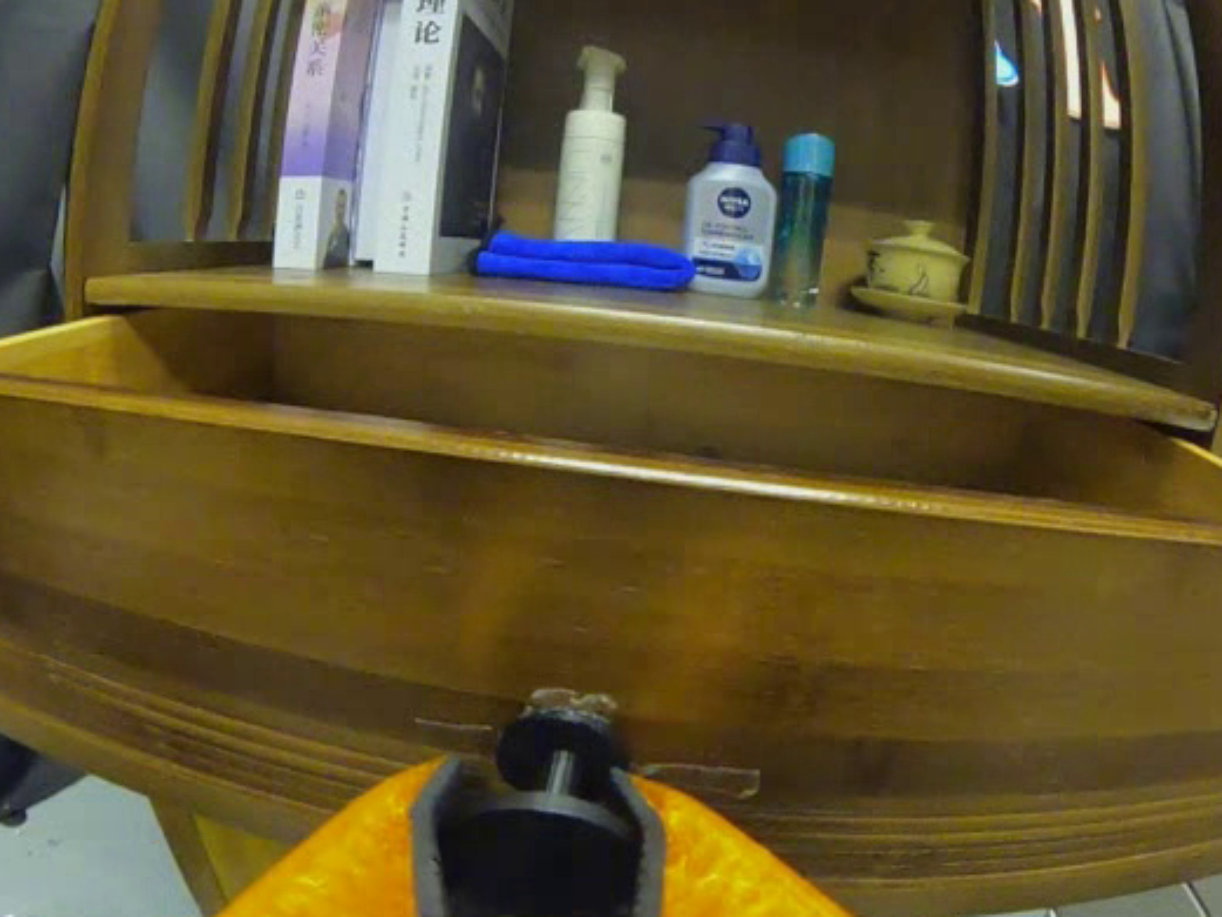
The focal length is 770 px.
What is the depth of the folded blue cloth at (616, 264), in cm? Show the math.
Physical size ≈ 13.2 cm
Edges: (477, 255), (695, 270)
Size in pixels = sqrt((695 - 477)^2 + (270 - 255)^2) = 219 px
Depth = focal length * physical size / size in pixels = 770 * 13.2 / 219 = 46.4 cm
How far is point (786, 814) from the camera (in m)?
0.153
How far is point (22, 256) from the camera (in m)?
0.673
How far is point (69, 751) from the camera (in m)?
0.183
